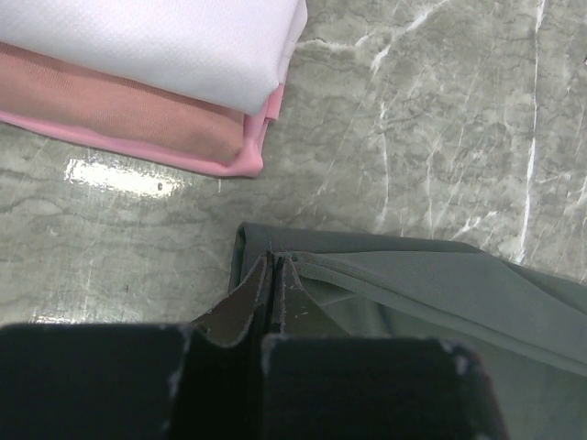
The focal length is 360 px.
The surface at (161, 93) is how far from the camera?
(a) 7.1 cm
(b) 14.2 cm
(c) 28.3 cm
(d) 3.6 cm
(b)
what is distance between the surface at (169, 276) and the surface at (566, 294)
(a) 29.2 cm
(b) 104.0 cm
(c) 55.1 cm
(a)
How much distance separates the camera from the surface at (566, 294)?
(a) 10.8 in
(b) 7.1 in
(a)
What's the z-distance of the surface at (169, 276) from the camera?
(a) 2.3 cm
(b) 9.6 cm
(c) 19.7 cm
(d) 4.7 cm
(c)
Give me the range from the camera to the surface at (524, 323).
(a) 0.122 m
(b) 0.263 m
(b)
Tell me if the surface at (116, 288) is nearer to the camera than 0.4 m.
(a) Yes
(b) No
(a)
